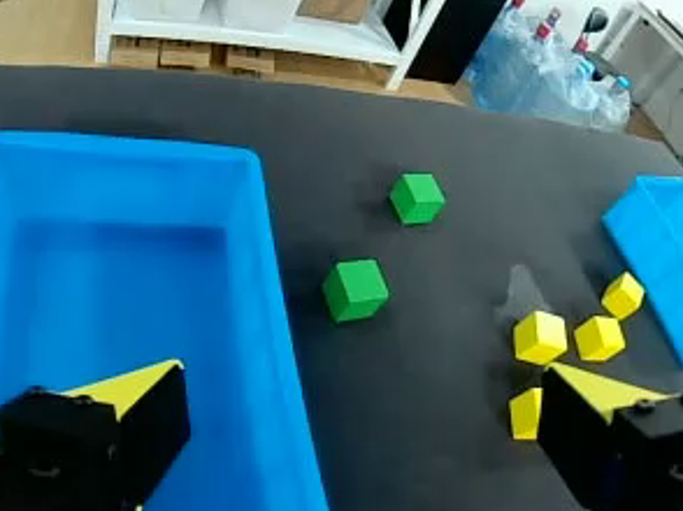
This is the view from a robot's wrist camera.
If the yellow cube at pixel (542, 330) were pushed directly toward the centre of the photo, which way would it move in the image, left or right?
left

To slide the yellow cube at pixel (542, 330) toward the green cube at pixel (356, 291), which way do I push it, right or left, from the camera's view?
left

